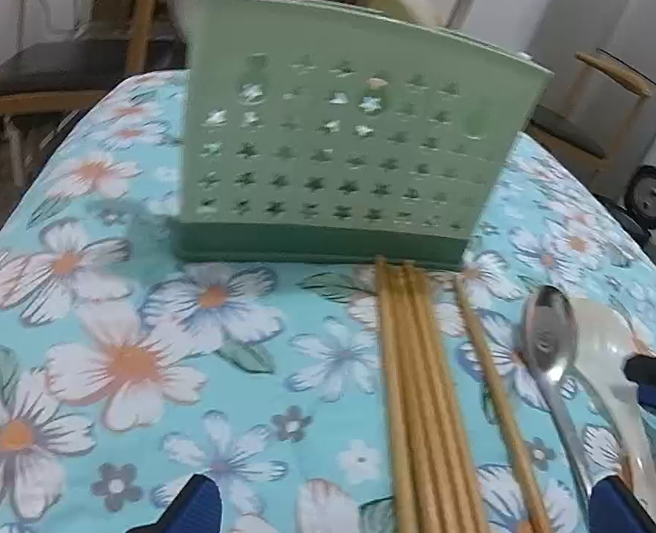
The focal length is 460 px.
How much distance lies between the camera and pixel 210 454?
0.155 metres

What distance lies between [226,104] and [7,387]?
155 mm

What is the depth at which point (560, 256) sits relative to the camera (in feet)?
1.096

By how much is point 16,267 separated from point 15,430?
0.309ft

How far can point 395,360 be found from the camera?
0.207 metres

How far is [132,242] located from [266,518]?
0.164 meters

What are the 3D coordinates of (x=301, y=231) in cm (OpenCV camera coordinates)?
(-1.5, -2.0, 25.6)

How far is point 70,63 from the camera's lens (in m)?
0.761

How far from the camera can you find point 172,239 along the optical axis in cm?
25.0

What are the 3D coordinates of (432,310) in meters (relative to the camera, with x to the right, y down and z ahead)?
(0.057, 0.024, 0.245)

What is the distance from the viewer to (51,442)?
5.46 inches

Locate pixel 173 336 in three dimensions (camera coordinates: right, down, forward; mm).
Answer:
(-70, 28, 195)

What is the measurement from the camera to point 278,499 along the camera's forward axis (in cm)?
14.8

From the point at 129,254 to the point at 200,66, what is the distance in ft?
0.333

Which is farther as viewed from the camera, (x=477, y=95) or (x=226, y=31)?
(x=477, y=95)

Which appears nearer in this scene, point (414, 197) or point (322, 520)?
point (322, 520)

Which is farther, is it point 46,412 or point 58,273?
point 58,273

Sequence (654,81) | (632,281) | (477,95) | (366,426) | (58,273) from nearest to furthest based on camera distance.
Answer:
(366,426), (58,273), (477,95), (632,281), (654,81)

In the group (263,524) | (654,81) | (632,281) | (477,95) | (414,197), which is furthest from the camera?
(654,81)

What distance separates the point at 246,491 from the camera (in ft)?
0.485

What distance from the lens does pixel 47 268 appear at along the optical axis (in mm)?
199

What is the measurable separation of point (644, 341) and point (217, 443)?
30.8 cm

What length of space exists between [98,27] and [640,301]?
1.536 m
